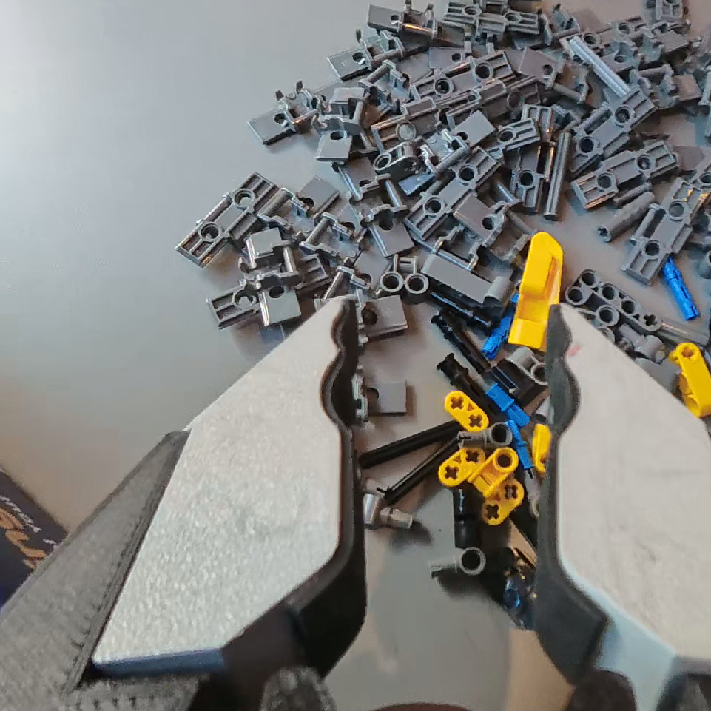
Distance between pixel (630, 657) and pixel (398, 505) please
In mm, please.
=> 117
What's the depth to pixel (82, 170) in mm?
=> 225
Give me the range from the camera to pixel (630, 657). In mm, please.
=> 60
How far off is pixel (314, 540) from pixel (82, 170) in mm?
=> 192
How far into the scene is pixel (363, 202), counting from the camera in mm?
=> 205
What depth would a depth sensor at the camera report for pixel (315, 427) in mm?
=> 95
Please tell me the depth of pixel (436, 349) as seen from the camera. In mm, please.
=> 191
